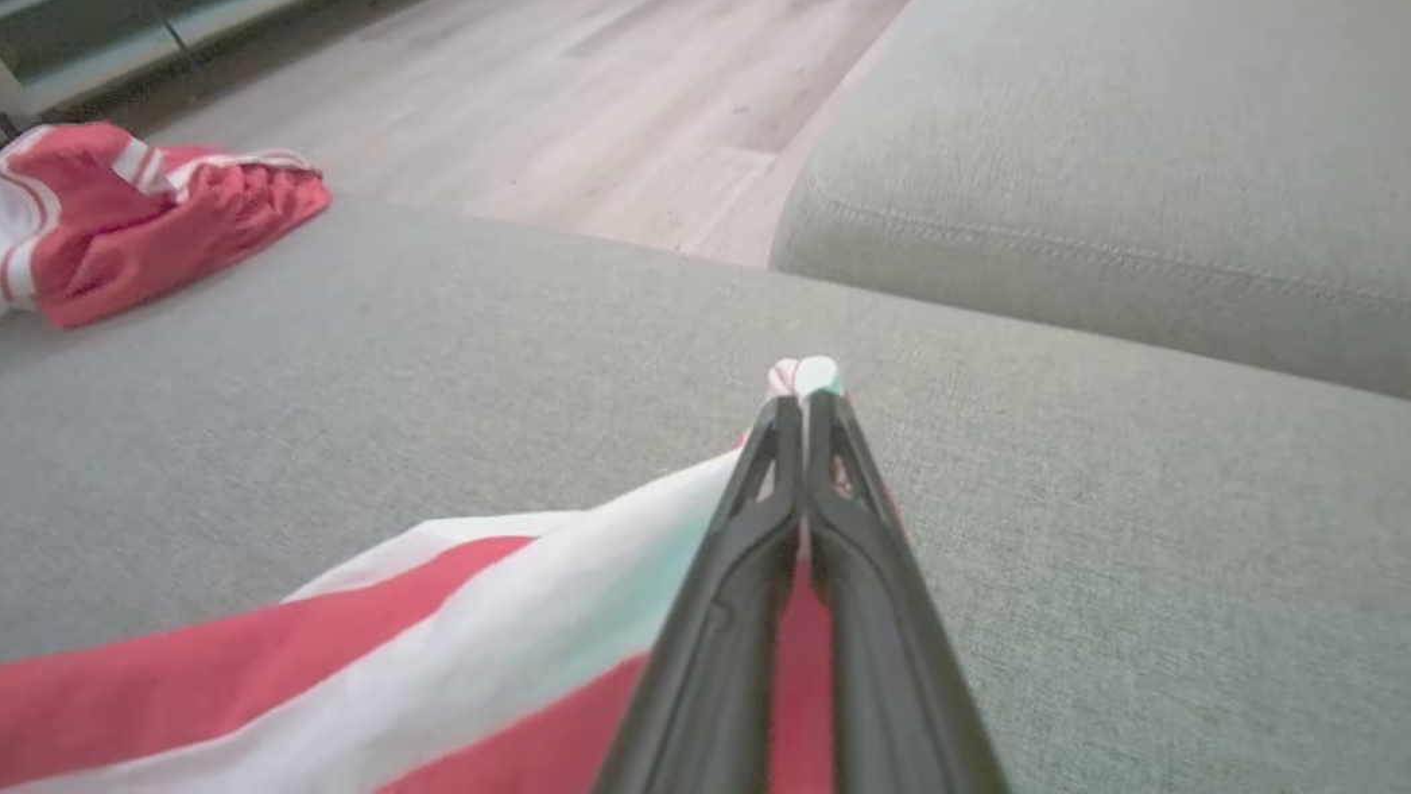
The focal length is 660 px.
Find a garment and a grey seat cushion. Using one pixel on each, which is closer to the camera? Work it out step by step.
Garment: pixel (111, 219), depth ≈ 33.6 cm
Grey seat cushion: pixel (1206, 138), depth ≈ 40.6 cm
Comparison: 33.6 < 40.6
Closer: garment
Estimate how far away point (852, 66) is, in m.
1.418
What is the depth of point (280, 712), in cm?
13.8
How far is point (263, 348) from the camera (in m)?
0.307
